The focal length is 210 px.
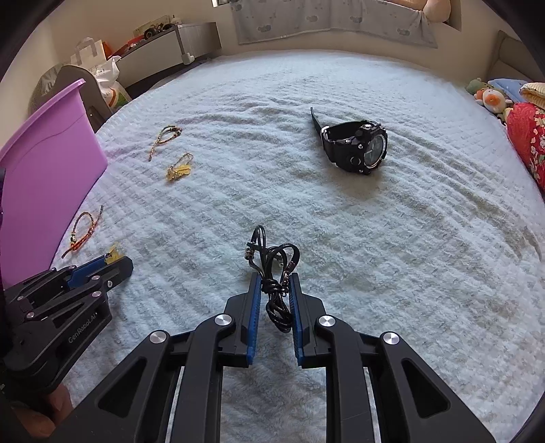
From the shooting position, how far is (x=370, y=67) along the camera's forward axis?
1.664 feet

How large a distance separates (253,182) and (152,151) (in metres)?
0.199

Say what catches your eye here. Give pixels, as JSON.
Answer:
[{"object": "black cord necklace", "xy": [274, 269]}]

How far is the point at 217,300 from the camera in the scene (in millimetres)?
137

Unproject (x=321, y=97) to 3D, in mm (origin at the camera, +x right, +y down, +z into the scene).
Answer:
(88, -250, 322)

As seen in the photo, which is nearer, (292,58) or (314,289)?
(314,289)

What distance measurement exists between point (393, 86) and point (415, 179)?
1.366 feet

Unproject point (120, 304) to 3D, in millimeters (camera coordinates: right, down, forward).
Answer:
(-133, 63, 139)

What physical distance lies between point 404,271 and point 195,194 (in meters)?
0.201

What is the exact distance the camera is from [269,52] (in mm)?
773

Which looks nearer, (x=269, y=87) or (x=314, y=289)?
(x=314, y=289)

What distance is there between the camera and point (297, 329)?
0.074 metres

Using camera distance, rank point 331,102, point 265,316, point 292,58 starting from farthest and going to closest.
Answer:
point 292,58 → point 331,102 → point 265,316

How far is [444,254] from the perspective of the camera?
133 millimetres

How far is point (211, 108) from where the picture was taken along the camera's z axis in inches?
13.37

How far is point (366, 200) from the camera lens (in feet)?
0.565

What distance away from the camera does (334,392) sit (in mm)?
44

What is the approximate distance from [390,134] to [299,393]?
0.997ft
